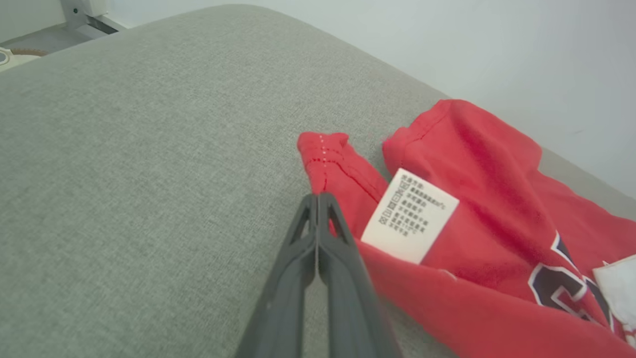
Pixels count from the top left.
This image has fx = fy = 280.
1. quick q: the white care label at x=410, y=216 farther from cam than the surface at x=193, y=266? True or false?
false
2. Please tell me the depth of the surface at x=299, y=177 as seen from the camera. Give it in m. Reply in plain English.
Seen from the camera, the surface at x=299, y=177 lies at a depth of 0.193 meters.
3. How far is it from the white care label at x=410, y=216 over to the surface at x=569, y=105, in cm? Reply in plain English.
Between the white care label at x=410, y=216 and the surface at x=569, y=105, the distance is 55.2 centimeters.
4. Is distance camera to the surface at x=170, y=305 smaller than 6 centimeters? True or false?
false
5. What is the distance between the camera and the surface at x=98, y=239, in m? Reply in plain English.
The surface at x=98, y=239 lies at roughly 0.141 meters from the camera.
